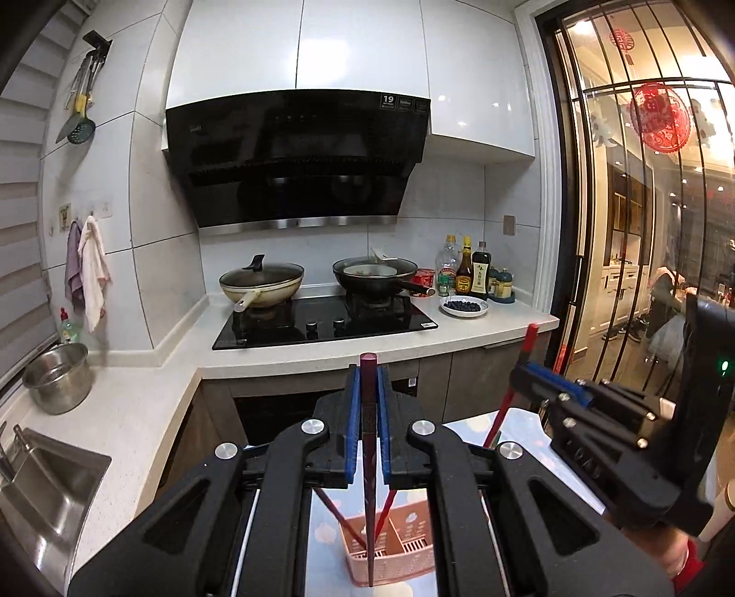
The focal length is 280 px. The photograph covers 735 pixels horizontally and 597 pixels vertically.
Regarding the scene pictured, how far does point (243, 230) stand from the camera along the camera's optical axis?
1.125m

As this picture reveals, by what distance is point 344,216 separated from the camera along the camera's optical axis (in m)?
1.201

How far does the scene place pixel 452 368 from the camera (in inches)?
36.28

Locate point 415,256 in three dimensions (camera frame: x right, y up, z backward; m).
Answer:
(0.234, 0.211, -1.400)

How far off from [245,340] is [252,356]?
0.102 meters

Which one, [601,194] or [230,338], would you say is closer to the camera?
[230,338]

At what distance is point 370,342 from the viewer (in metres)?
0.869

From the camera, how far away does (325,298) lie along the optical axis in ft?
4.149

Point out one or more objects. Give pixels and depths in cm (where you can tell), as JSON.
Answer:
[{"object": "pink slotted holder", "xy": [391, 558]}, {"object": "stove", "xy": [322, 322], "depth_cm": 100.7}, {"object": "dark maroon chopstick", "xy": [369, 482]}, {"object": "patterned tablecloth", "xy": [519, 423], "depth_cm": 56.3}]

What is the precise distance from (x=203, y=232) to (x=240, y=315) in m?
0.467

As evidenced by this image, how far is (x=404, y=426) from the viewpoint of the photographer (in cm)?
8.3

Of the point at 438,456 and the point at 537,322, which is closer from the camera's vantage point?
the point at 438,456

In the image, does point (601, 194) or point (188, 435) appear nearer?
point (188, 435)

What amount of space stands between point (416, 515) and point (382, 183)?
1.122 m

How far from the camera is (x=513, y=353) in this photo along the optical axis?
0.982m

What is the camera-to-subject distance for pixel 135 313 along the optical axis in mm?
610

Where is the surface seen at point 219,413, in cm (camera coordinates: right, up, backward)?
(-47.5, -36.8, -76.0)

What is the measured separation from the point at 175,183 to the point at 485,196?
1.491 metres
